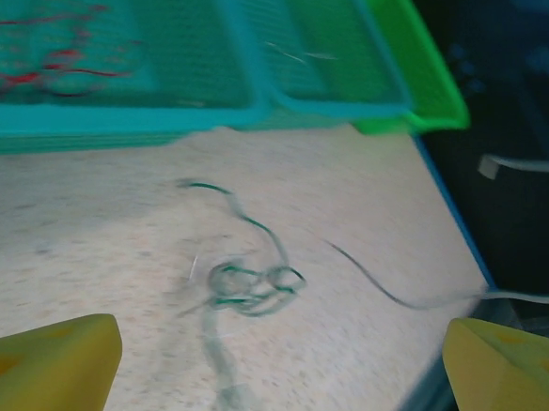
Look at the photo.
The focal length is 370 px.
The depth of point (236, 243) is 356 millimeters.
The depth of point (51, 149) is 272 millimeters.
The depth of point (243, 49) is 302 millimeters.
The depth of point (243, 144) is 414 millimeters.
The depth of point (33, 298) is 239 millimeters.
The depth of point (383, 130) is 571 millimeters.
